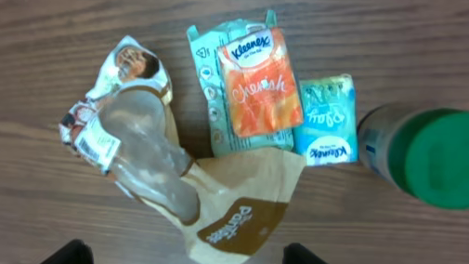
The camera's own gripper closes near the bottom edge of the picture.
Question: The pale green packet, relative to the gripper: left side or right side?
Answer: right

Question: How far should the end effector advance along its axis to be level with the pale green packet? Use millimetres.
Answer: 200 mm

